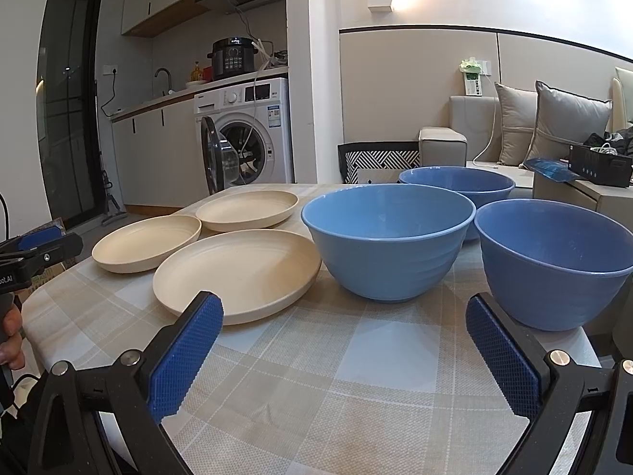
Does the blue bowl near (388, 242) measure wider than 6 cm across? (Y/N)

Y

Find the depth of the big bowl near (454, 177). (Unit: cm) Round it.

46

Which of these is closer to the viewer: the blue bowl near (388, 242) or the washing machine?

blue bowl

